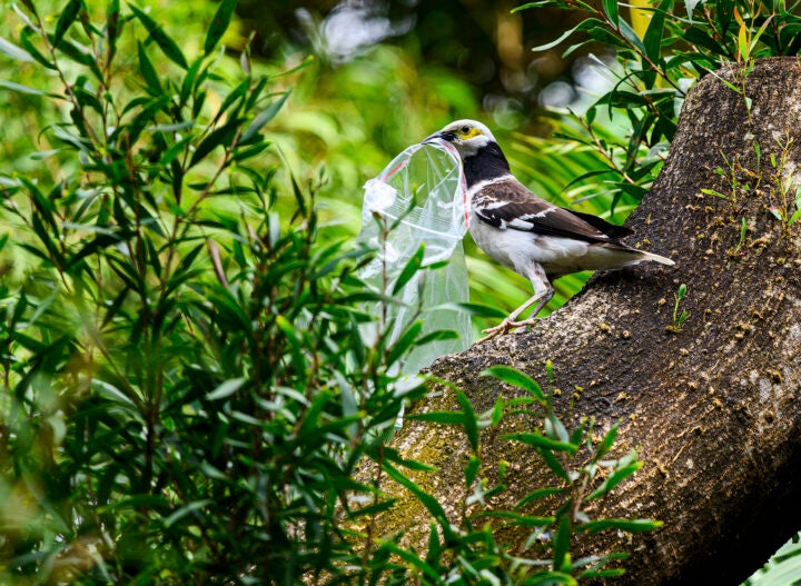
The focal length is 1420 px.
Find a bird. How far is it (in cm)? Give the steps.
Position in the image: (530, 225)
Edge pixels: (429, 136), (612, 269)
Size in pixels = √((612 - 429)² + (269 - 136)²) = 226 px
True size ≈ 23.9 cm
Depth = focal length · true size / size in pixels = 1420 · 23.9 / 226 = 150.2 cm
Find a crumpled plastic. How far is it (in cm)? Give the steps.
Position in the image: (417, 222)
Edge pixels: (413, 145), (426, 365)
Size in pixels = √((426 - 413)² + (365 - 145)²) = 220 px
True size ≈ 20.7 cm
Depth = focal length · true size / size in pixels = 1420 · 20.7 / 220 = 133.6 cm
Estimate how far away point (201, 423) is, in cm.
87.9
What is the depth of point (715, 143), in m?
1.177
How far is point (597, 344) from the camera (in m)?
1.088
